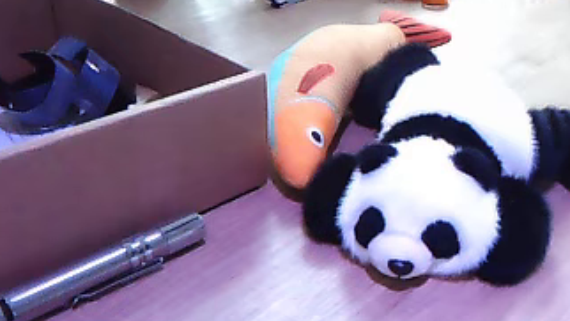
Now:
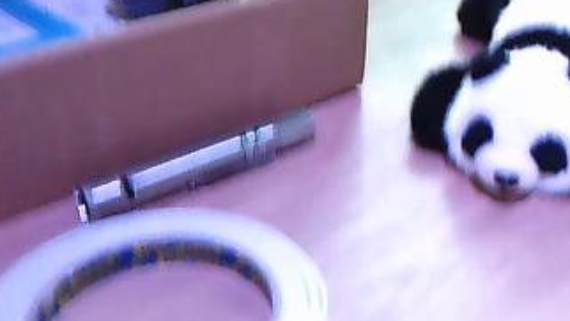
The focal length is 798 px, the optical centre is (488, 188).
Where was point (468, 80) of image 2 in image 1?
[357, 174]
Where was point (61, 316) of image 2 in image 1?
out of view
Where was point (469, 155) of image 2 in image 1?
[363, 246]
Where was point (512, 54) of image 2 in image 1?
[399, 146]
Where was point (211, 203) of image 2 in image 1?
[96, 318]
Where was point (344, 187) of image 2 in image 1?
[237, 288]
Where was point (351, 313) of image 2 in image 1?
out of view
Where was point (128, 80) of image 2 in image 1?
[2, 201]
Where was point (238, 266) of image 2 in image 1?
out of view
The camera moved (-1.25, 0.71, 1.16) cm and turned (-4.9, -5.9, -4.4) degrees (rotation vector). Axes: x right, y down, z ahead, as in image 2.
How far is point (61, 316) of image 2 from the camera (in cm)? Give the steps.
In image 1: out of view, so can't triangulate
Depth ≈ 28.9 cm
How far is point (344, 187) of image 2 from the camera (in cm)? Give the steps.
In image 1: (237, 288)
Lens distortion: small
Corrected for the turn = (237, 288) rotated by (4.9, 5.9, 4.4) degrees = (322, 202)
Shift in x = 322 - 344 = -22 px
Pixels from centre = 322 - 488 = -166 px
Depth = (focal length * move right - pixels from centre * move ahead) / shift = (798 * (-1.25) - (-166) * 1.16) / (-22) = (-997.5 - (-192.56)) / (-22) = -804.94 / (-22) = 36.6 cm
